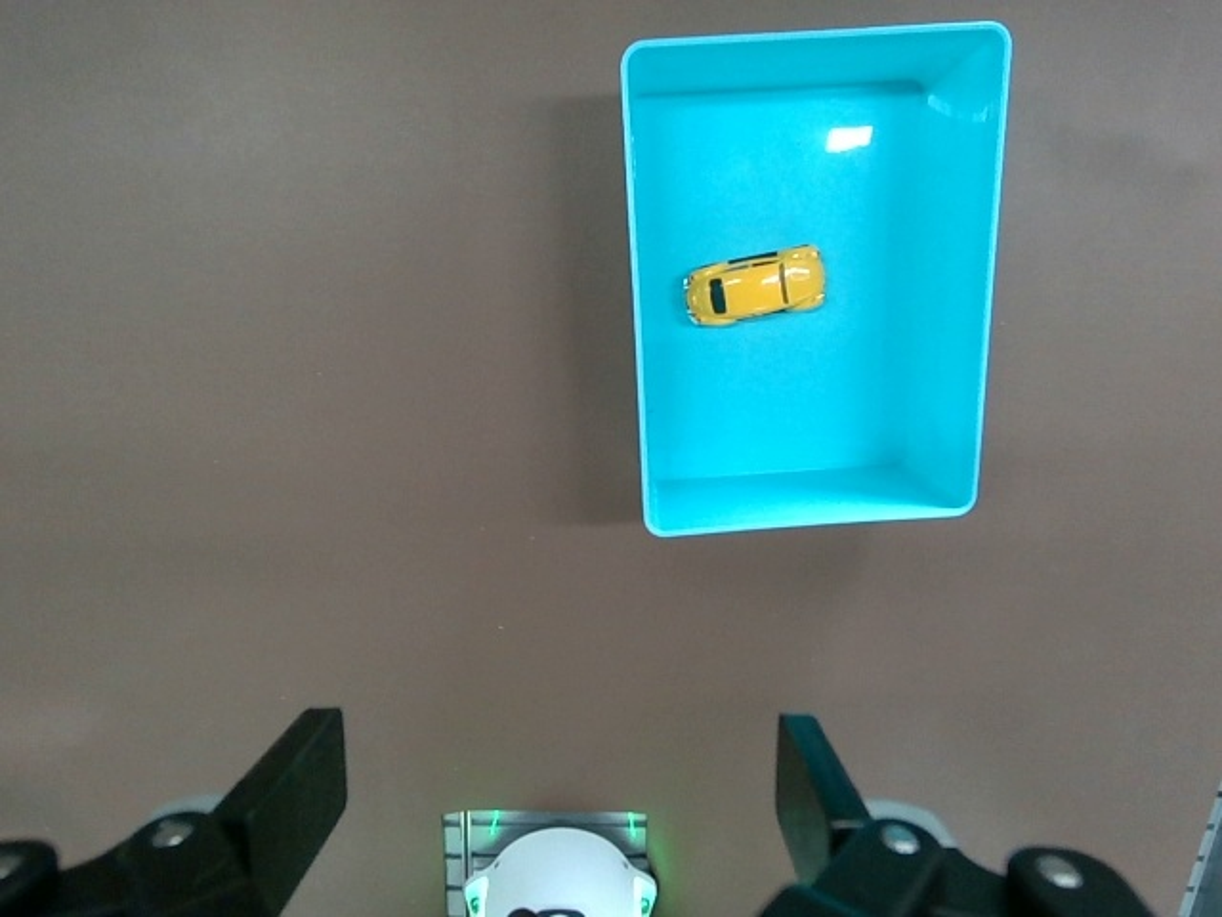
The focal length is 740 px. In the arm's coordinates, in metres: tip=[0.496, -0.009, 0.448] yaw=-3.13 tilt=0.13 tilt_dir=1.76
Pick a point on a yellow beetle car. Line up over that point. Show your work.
Yellow beetle car: pixel (774, 281)
Going straight down, the gripper lands at: (582, 398)
Gap right in the image ~ 0.144 m
Gap up in the image ~ 0.092 m
Image right, in the arm's axes = (cos(yaw), sin(yaw)) = (cos(-3.13), sin(-3.13)) = (-1.000, -0.012)
Image up, in the arm's axes = (-sin(yaw), cos(yaw)) = (0.012, -1.000)
Move = gap right * image right + gap up * image up = 0.144 * (-1.000, -0.012) + 0.092 * (0.012, -1.000) = (-0.143, -0.094) m
New position = tip + move = (0.496, -0.009) + (-0.143, -0.094) = (0.353, -0.103) m
Length of the move = sqrt((-0.143)**2 + (-0.094)**2) = 0.171 m
Lined up already (within 0.02 m)? 0.171 >= 0.02, so no
